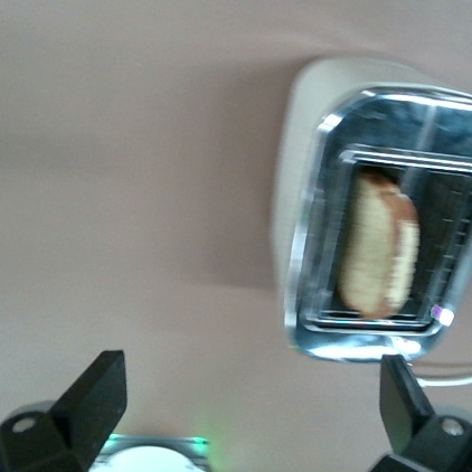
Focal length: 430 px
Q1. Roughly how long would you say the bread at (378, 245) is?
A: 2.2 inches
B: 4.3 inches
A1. B

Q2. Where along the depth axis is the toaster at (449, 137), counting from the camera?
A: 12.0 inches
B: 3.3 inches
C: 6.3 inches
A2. A

